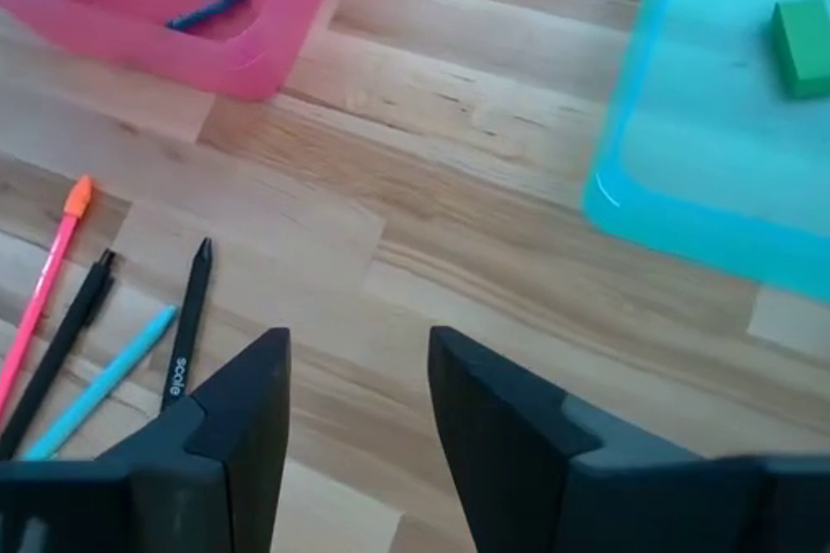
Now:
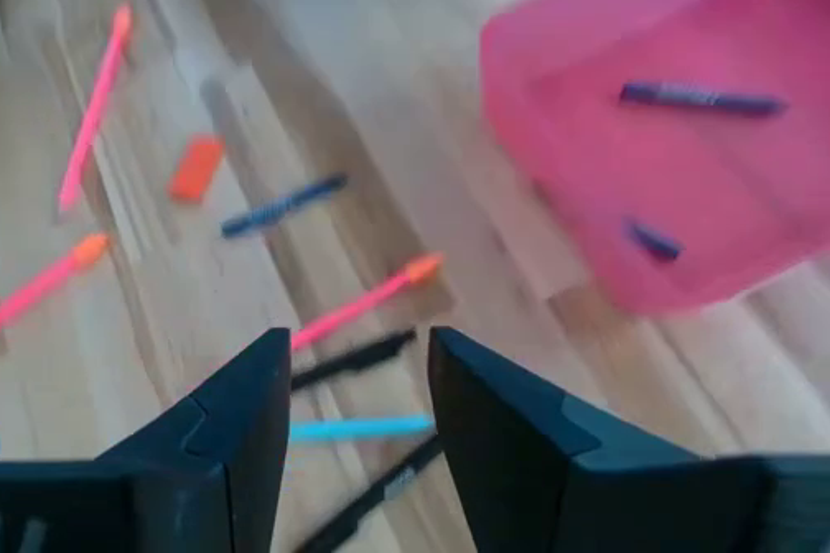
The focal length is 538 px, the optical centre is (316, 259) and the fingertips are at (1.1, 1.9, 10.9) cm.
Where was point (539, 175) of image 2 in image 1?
[117, 52]
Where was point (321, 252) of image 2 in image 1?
out of view
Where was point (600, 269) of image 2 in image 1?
[213, 82]
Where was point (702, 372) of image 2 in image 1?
[339, 102]
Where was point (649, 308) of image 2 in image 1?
[270, 86]
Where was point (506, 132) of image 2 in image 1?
[65, 39]
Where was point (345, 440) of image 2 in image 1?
[116, 382]
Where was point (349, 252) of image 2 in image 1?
[13, 233]
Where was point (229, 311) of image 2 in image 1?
out of view
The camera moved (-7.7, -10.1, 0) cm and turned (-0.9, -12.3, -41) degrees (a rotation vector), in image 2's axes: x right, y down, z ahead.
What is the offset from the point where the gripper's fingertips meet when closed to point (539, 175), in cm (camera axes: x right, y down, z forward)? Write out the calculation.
Match in image 1: (117, 52)
Lens distortion: small
Without the rotation = (117, 52) rotated by (0.9, 12.3, 41) degrees = (411, 8)
Shift in y = 8 − 175 = -167 px
Pixels from centre = 8 − 259 = -251 px
Depth = (focal length × move down − pixels from centre × move ahead) ÷ shift = (538 × (-10.1) − (-251) × 0) ÷ (-167) = (-5433.8 − 0) ÷ (-167) = -5433.8 ÷ (-167) = 32.5 cm
Right of the camera = (x − centre x) × depth ÷ focal length = (539 − 316) × 32.5 ÷ 538 = 13.5 cm
Down from the camera = (y − centre y) × depth ÷ focal length = (175 − 259) × 32.5 ÷ 538 = -5.1 cm
From the fingertips = (right, down, depth) − fingertips = (13.5, -5.1, 32.5) − (1.1, 1.9, 10.9) = (12.4, -7.0, 21.6) cm
Between the fingers? no
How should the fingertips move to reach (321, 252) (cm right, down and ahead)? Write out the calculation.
Match in image 1: out of view, so can't triangulate
Estimated depth ≈ 33.6 cm
Right of the camera = (x − centre x) × depth ÷ focal length = (321 − 316) × 33.6 ÷ 538 = 0.3 cm
Down from the camera = (y − centre y) × depth ÷ focal length = (252 − 259) × 33.6 ÷ 538 = -0.4 cm
From the fingertips = (right, down, depth) − fingertips = (0.3, -0.4, 33.6) − (1.1, 1.9, 10.9) = (-0.8, -2.3, 22.7) cm
Between the fingers? no
